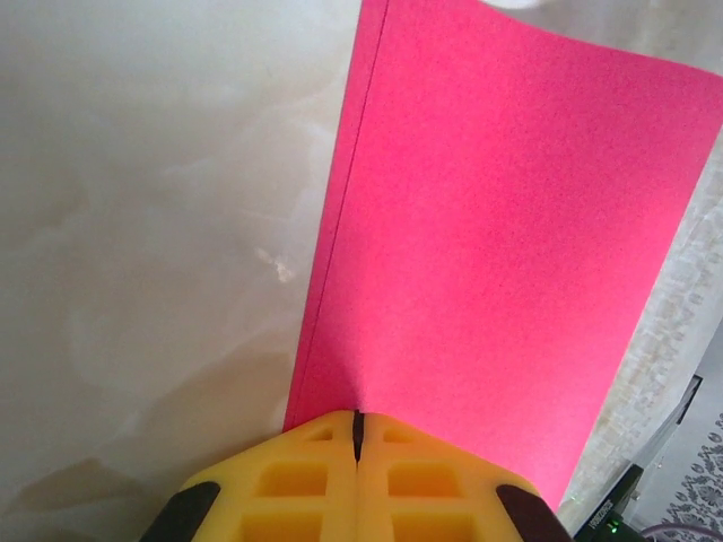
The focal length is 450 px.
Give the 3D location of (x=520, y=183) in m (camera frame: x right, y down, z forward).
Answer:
(0.035, -0.019, 0.093)

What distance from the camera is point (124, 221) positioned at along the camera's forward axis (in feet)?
0.164

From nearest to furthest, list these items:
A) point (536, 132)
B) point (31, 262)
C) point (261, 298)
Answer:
1. point (31, 262)
2. point (261, 298)
3. point (536, 132)

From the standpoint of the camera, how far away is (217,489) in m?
0.062

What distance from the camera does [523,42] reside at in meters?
0.080

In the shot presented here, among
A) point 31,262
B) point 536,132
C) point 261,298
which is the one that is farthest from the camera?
point 536,132

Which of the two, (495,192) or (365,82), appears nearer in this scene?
(365,82)

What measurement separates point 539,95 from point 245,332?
0.234 ft

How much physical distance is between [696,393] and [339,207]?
0.740 metres

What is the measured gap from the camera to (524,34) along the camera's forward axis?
0.079 meters

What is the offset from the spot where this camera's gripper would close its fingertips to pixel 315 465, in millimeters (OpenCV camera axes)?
(-7, -4, -23)

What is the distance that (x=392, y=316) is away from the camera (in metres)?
0.087

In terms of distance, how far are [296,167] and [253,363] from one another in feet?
0.102

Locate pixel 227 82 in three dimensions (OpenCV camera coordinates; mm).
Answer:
(-15, -22, 52)

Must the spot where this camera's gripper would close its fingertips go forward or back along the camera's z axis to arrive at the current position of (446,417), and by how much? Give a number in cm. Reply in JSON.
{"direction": "forward", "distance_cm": 2.1}

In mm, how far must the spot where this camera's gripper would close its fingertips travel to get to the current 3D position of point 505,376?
53

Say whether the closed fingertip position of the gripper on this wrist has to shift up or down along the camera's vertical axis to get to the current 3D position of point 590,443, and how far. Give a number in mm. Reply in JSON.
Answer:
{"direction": "down", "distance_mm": 70}

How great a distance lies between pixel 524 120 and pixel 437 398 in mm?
66

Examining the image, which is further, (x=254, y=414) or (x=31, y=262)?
(x=254, y=414)

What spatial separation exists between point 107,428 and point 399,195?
55 millimetres

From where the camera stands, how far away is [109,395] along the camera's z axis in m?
0.057

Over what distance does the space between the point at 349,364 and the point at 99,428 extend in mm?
42

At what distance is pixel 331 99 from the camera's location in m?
0.062

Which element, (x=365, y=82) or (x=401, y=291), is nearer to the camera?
(x=365, y=82)

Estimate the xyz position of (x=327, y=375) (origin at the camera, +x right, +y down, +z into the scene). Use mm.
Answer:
(-5, 19, 82)

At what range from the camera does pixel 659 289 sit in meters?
0.236

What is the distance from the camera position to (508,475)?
0.066 meters
